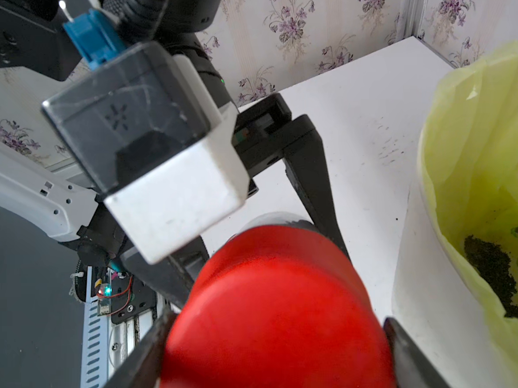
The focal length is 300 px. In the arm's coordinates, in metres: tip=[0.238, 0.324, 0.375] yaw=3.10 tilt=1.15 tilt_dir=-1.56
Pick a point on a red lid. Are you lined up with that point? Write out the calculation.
Red lid: at (277, 356)
Spot straight below the gripper: (280, 334)
Error right in the image: about 0.000 m
Error up in the image: about -0.008 m
Image right, in the arm's axes = (cos(yaw), sin(yaw)) = (cos(3.10), sin(3.10)) = (-0.999, 0.042)
Image up, in the arm's axes = (-sin(yaw), cos(yaw)) = (-0.042, -0.999)
Move = error right * image right + error up * image up = 0.000 * (-0.999, 0.042) + (-0.008) * (-0.042, -0.999) = (0.000, 0.008) m
Goal = tip + move = (0.238, 0.324) + (0.000, 0.008) = (0.238, 0.332) m
Distance to move = sqrt(0.000^2 + 0.008^2) = 0.008 m
Lined up (within 0.02 m)? 0.008 < 0.02, so yes
